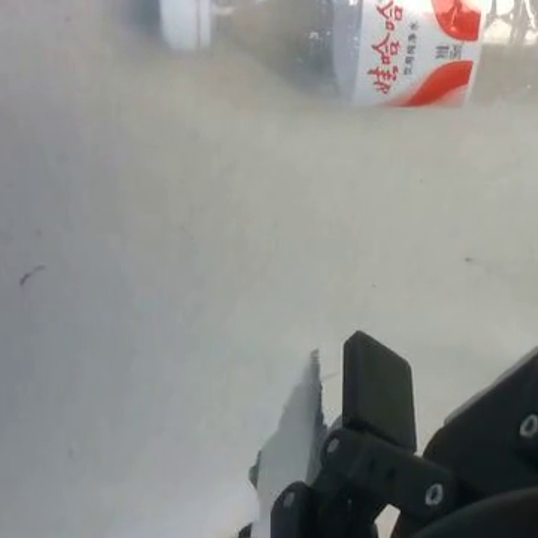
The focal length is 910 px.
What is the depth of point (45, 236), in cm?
43.8
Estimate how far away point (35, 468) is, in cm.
53.3
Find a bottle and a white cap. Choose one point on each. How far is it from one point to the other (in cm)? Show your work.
Bottle: pixel (365, 53), depth: about 34.7 cm
White cap: pixel (175, 26), depth: about 34.2 cm
Offset across the image: about 7.1 cm
Depth offset = 34.7 - 34.2 = 0.5 cm
Total distance = sqrt(offset across the image^2 + depth offset^2) = sqrt(7.1^2 + 0.5^2) = 7.1 cm
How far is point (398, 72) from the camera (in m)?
0.355
